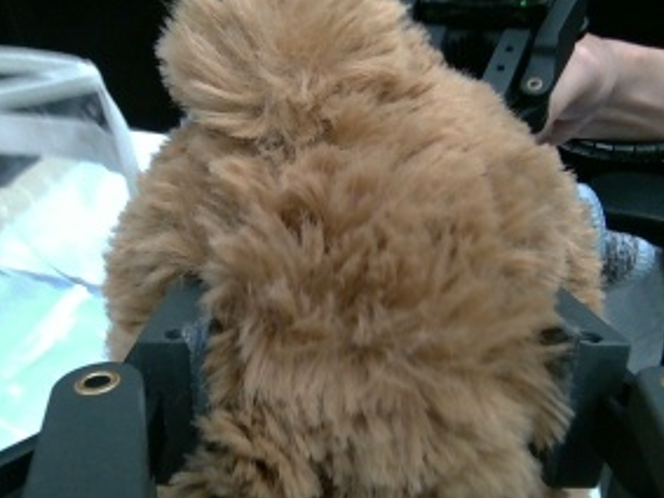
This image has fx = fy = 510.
camera depth of the surface at column 526, row 259 ... 0.085 m
the surface at column 71, row 186 z-depth ... 0.532 m
dist the surface at column 31, row 320 to the surface at column 256, row 19 ... 0.375 m
